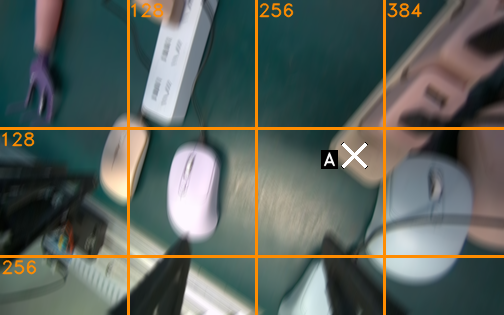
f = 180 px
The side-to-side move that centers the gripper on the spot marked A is 84 millimeters right.
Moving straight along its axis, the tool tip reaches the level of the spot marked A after 75 millimeters.
